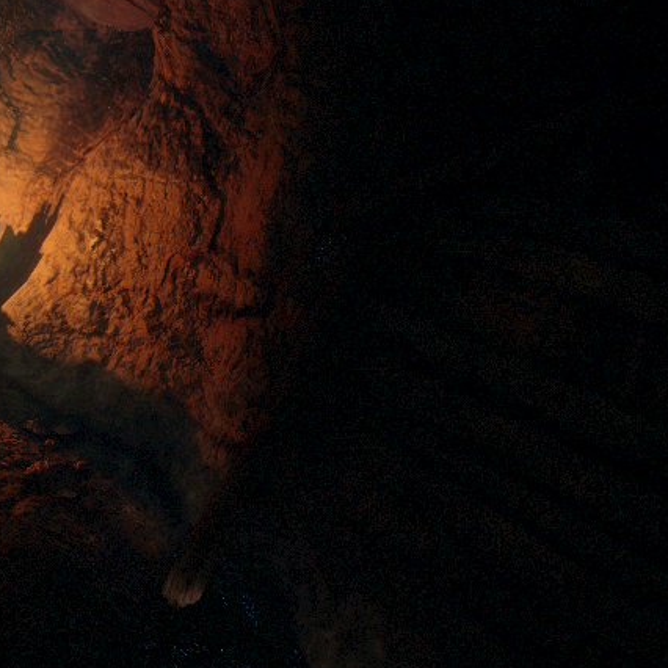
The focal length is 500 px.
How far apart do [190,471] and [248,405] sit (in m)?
0.90

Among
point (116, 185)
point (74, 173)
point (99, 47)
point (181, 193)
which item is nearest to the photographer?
point (181, 193)

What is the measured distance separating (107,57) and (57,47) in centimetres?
88

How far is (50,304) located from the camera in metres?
5.23

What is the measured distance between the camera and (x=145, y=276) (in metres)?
5.11

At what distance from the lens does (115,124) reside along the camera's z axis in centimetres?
606

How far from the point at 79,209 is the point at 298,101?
125 inches

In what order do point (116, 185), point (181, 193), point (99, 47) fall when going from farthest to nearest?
point (99, 47) → point (116, 185) → point (181, 193)

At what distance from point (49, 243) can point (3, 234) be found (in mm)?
1320

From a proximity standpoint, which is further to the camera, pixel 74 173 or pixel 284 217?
pixel 74 173

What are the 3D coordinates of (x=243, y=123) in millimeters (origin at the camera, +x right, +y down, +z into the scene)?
(-920, -2094, 4714)

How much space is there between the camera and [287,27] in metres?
3.74

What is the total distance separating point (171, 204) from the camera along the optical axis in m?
4.97

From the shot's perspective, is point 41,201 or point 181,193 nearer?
point 181,193

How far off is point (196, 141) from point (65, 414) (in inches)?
122

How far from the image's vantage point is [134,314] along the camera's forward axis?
201 inches

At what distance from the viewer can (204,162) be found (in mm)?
4814

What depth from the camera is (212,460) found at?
440 centimetres

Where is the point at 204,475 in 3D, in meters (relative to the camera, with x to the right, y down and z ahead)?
(-1.16, 1.22, 4.42)

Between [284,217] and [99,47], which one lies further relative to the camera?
[99,47]

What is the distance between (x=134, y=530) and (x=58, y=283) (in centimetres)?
297

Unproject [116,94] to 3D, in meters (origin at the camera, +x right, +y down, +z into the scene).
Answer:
(-3.03, -3.30, 6.34)

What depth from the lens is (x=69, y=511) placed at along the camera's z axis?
3634 millimetres
